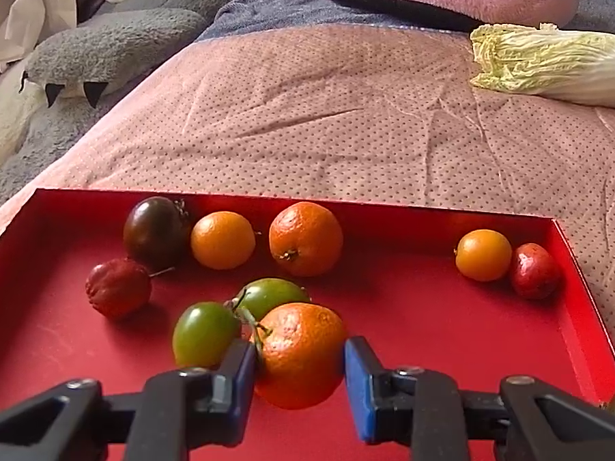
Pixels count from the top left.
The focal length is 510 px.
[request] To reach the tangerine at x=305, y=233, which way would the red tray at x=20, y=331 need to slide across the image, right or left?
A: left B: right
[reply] B
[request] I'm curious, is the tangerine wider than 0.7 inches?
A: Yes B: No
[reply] A
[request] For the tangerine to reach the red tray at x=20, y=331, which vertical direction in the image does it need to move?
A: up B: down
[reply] B
